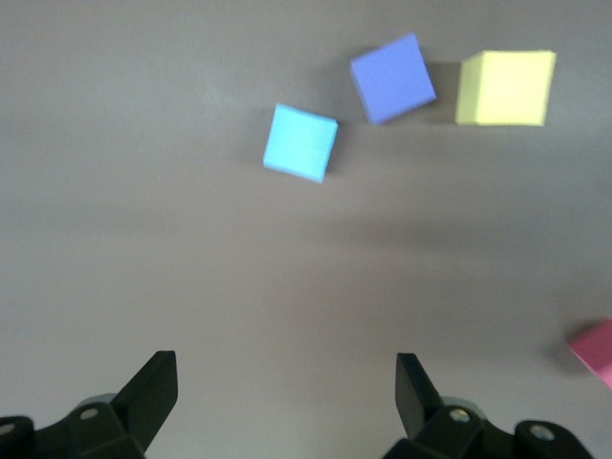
Looking through the camera, the spot at (x=13, y=135) is about 43.7 centimeters away.
Looking through the camera, the spot at (x=33, y=198) is about 45.8 centimeters away.
Looking through the camera, the spot at (x=254, y=89) is about 40.8 centimeters away.
Looking through the camera, the spot at (x=205, y=374) is about 52.0 centimeters away.
Looking through the camera, the spot at (x=312, y=29) is about 38.8 centimeters away.
Looking through the camera, the spot at (x=545, y=361) is about 48.7 centimeters away.
